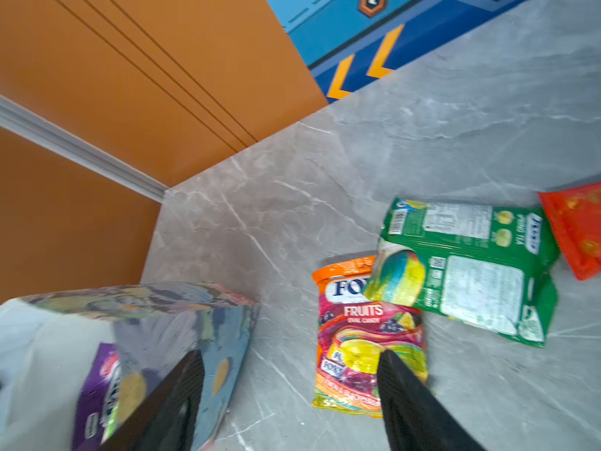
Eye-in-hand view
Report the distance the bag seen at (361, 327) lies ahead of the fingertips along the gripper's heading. About 15 centimeters
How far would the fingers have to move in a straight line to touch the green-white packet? About 24 centimeters
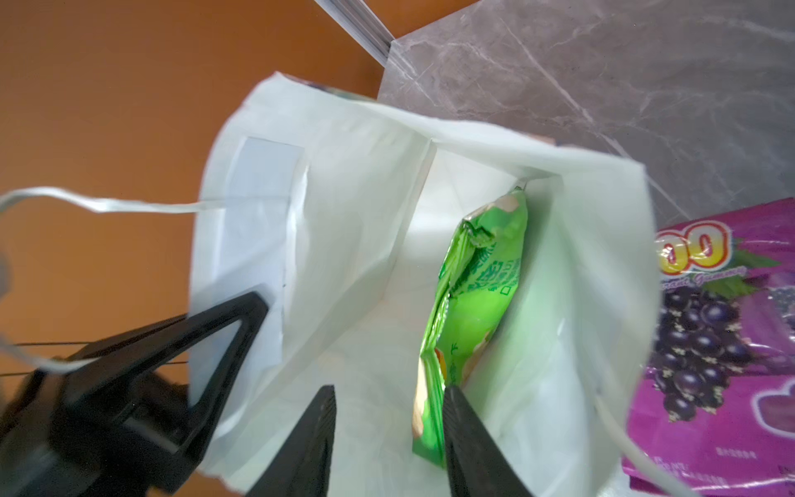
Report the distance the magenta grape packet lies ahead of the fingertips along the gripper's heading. About 5 centimeters
